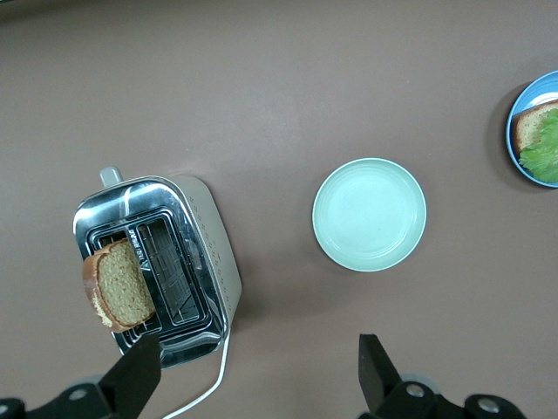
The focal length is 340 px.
Turning the camera which way, left or right, would fail to move the toaster toward the centre of the frame?
A) right
B) left
A
Relative to the toaster, does the gripper go away from or toward it when sliding slightly left in the camera's view?
A) away from
B) toward
B
